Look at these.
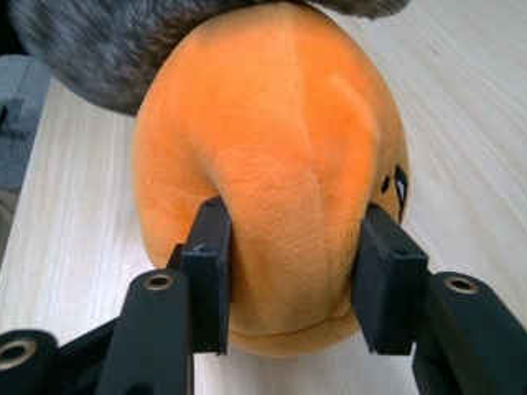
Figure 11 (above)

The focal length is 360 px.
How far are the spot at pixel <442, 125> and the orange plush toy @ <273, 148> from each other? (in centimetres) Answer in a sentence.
A straight line from the spot at pixel <442, 125> to the orange plush toy @ <273, 148> would be 23.2 cm long.
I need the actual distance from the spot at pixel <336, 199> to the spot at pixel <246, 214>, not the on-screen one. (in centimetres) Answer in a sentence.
distance from the spot at pixel <336, 199> to the spot at pixel <246, 214> is roughly 2.2 cm
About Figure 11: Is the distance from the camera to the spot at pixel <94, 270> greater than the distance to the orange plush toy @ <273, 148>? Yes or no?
yes
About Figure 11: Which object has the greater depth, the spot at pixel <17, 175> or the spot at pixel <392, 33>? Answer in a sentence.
When the spot at pixel <17, 175> and the spot at pixel <392, 33> are compared by camera distance, the farther is the spot at pixel <17, 175>.
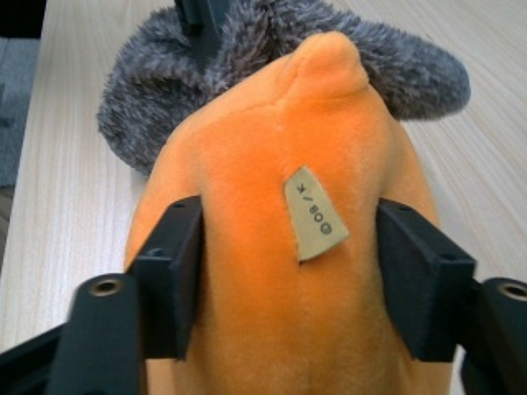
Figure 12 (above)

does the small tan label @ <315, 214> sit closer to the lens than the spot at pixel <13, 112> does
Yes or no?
yes
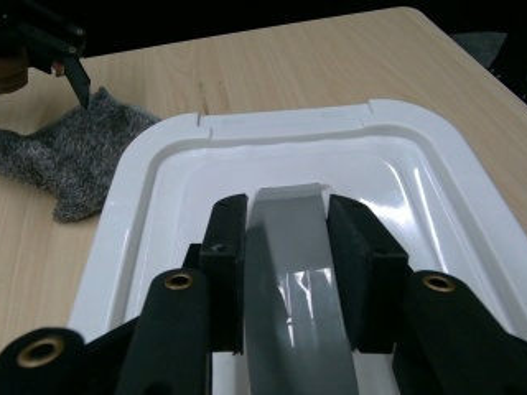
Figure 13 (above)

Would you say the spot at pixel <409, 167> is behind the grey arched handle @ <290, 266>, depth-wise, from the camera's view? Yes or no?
yes
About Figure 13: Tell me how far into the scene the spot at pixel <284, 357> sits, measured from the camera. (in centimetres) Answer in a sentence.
The depth at the spot at pixel <284, 357> is 7.4 cm.
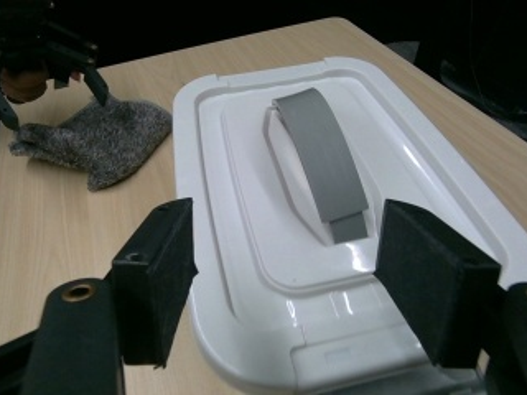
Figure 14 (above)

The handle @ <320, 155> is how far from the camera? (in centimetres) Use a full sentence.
The distance from the camera to the handle @ <320, 155> comes out to 18.1 cm.
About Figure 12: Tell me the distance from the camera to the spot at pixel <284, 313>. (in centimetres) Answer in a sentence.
The z-distance from the camera to the spot at pixel <284, 313> is 7.9 cm.
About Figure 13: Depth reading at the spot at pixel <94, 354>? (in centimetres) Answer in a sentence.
The spot at pixel <94, 354> appears at a camera distance of 6.0 cm.
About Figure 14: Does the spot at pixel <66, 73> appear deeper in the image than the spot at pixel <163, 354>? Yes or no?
yes
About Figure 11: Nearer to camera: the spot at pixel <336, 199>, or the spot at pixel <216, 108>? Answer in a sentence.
The spot at pixel <336, 199> and the spot at pixel <216, 108> differ in depth, and the closer of them is the spot at pixel <336, 199>.
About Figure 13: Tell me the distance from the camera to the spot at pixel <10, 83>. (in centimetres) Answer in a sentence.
Measured from the camera, the spot at pixel <10, 83> is 33.5 cm away.
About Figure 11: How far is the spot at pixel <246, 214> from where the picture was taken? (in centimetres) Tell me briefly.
The depth of the spot at pixel <246, 214> is 8.5 cm.
